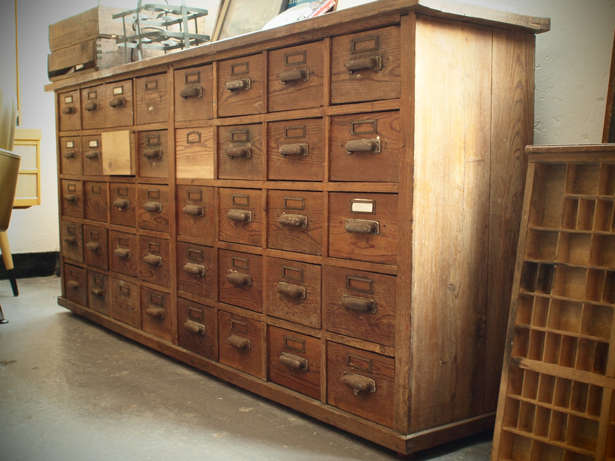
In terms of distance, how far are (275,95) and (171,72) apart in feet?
2.17

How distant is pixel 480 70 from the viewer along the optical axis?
1545 millimetres

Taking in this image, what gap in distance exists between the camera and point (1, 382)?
2.06m

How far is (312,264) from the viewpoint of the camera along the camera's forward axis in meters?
1.69

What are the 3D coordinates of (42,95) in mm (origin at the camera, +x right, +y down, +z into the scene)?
(-1893, -965, 4122)

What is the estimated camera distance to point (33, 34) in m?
4.04

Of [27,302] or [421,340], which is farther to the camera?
[27,302]

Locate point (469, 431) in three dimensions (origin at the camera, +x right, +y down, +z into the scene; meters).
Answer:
(0.45, 0.55, 1.58)

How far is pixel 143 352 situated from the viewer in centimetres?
245

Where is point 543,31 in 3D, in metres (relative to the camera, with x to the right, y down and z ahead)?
(0.68, -0.57, 1.64)

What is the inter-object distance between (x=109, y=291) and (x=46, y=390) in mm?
816

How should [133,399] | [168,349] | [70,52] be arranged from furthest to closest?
[70,52] → [168,349] → [133,399]

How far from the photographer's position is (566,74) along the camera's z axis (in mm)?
1766

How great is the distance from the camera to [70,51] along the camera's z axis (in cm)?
296

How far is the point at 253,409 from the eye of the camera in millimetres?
1833

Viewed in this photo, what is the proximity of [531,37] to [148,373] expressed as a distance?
175 cm

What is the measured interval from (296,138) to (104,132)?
1362 millimetres

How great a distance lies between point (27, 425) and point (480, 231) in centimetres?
142

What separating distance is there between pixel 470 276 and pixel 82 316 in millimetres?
2184

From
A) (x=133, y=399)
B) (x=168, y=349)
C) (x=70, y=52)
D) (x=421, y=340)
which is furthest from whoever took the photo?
(x=70, y=52)

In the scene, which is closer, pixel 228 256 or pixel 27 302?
pixel 228 256

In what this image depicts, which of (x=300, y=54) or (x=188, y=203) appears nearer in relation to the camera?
(x=300, y=54)

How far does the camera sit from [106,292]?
110 inches
